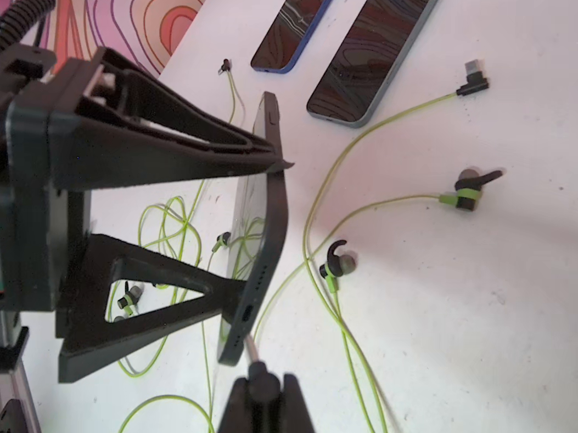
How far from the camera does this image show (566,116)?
9.00 inches

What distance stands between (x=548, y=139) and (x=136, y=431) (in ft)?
1.208

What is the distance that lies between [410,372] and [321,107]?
218mm

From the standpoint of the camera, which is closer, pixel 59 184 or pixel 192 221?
pixel 59 184

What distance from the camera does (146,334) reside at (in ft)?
0.517

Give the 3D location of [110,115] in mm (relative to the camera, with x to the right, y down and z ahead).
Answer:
(-55, -29, 108)

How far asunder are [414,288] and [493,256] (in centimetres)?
4.8

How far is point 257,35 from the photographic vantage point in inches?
18.61

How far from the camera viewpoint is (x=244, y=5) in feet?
1.750

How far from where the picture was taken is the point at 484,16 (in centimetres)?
28.8

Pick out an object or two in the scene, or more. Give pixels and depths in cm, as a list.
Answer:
- earphone plug (264,389): 8.9 cm
- angled plug (472,84): 26.4 cm

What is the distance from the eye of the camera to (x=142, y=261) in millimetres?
182

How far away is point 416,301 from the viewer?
9.28 inches

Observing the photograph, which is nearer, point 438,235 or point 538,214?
point 538,214

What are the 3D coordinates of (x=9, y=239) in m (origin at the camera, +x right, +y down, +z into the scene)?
(-0.086, 0.006, 0.109)

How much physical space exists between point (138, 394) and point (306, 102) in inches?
11.74

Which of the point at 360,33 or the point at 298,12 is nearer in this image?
the point at 360,33

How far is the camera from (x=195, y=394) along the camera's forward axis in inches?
11.85
